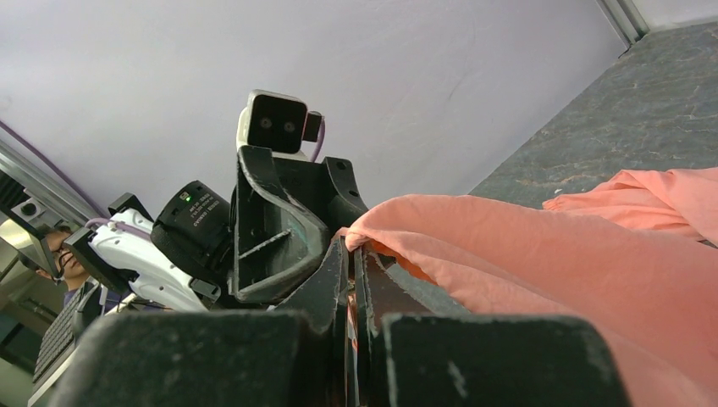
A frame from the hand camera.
(1) Find any fabric. Give the pixel, then the depth in cm.
Solution: (550, 263), 17.9 cm
(2) What depth would a depth sensor at the camera report for the spot at (585, 179), in cm?
Solution: 47.6 cm
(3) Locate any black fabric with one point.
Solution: I'd need a view that shows the black fabric, and this one doesn't.
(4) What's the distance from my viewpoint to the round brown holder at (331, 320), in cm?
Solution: I don't see a round brown holder.
